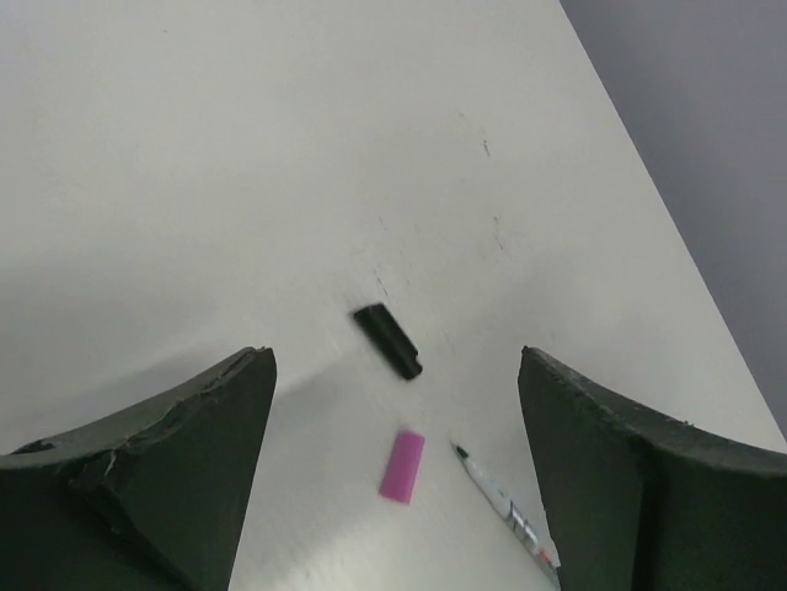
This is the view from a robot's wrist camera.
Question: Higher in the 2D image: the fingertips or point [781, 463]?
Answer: The fingertips are higher in the 2D image.

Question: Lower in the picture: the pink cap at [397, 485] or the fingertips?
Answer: In the picture, the pink cap at [397, 485] appears lower than the fingertips.

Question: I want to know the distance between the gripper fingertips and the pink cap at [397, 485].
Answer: The gap is 8.7 centimeters.

